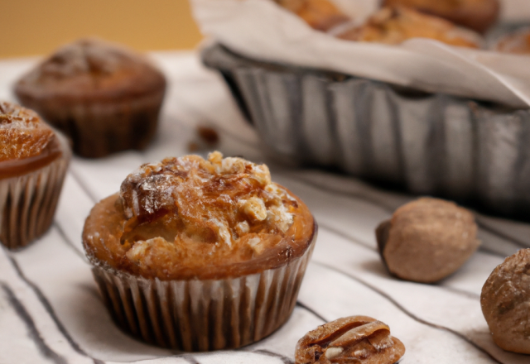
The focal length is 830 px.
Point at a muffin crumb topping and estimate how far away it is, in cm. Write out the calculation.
Location: (204, 203)
Endpoints: (121, 203), (295, 203)
Size in the image = 295 - 121 = 174 px
Real size ≈ 5.3 cm
Depth = focal length × real size / size in the image = 830 × 5.3 / 174 = 25.3 cm
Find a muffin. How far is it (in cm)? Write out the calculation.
Location: (200, 251)
Endpoints: (86, 253), (311, 250)
Size in the image = √((311 - 86)² + (253 - 250)²) = 225 px
Real size ≈ 6.9 cm
Depth = focal length × real size / size in the image = 830 × 6.9 / 225 = 25.5 cm
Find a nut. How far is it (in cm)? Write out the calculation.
Location: (427, 240)
Endpoints: (379, 252), (476, 227)
Size in the image = √((476 - 379)² + (252 - 227)²) = 100 px
Real size ≈ 3.5 cm
Depth = focal length × real size / size in the image = 830 × 3.5 / 100 = 29.1 cm
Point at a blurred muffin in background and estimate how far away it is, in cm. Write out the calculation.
Location: (96, 96)
Endpoints: (21, 78), (159, 111)
Size in the image = √((159 - 21)² + (111 - 78)²) = 142 px
Real size ≈ 6.8 cm
Depth = focal length × real size / size in the image = 830 × 6.8 / 142 = 39.7 cm
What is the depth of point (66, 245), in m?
0.32
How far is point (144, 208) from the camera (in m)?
0.25
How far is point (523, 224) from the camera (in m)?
0.33
